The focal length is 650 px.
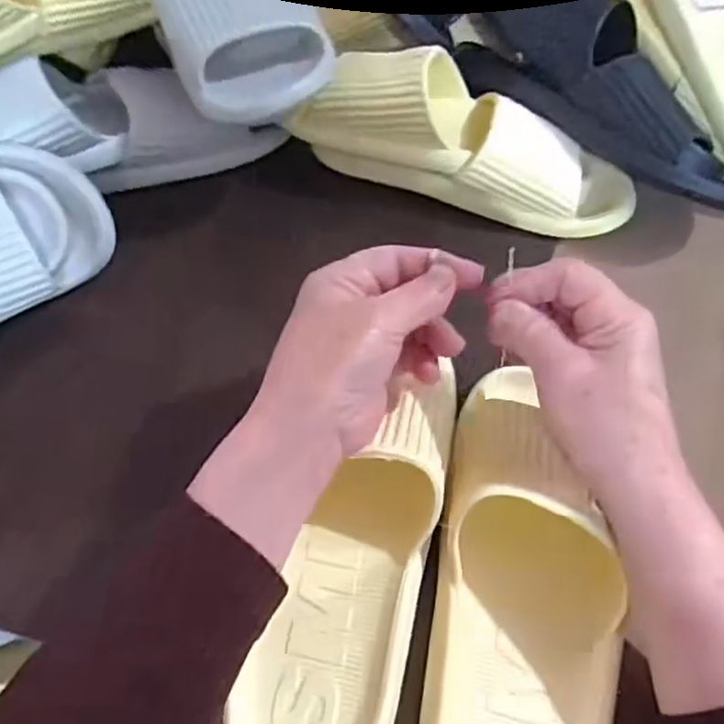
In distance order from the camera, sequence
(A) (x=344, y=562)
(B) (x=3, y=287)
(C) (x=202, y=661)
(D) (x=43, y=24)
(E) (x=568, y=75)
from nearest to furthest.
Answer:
(C) (x=202, y=661) → (A) (x=344, y=562) → (B) (x=3, y=287) → (D) (x=43, y=24) → (E) (x=568, y=75)

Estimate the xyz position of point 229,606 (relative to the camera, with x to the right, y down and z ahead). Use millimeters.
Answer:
(-56, 103, 274)

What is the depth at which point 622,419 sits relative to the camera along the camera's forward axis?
0.286 meters

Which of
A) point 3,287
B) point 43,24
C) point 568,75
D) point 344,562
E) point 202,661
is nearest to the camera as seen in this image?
point 202,661

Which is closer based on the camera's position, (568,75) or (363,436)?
(363,436)

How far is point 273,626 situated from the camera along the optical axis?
0.332 m

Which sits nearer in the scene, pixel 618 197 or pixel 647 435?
pixel 647 435

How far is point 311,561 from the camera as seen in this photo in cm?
35.1

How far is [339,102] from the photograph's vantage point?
0.487 meters

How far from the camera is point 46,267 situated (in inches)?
16.80

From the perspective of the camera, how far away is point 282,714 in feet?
1.015

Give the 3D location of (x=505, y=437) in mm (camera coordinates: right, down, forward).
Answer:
(77, 41, 351)

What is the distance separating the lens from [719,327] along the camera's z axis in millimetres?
480

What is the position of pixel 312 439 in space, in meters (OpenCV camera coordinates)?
(-0.022, 0.034, 0.286)

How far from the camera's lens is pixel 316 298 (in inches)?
12.03

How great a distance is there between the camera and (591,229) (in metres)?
0.510

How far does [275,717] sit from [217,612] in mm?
77

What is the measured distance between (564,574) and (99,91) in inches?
19.72

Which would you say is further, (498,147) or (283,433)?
(498,147)

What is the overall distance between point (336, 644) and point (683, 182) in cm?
40.0

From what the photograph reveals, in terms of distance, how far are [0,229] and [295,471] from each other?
25.7cm

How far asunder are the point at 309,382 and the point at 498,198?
11.44 inches

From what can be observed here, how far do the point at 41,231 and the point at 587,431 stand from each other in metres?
0.356
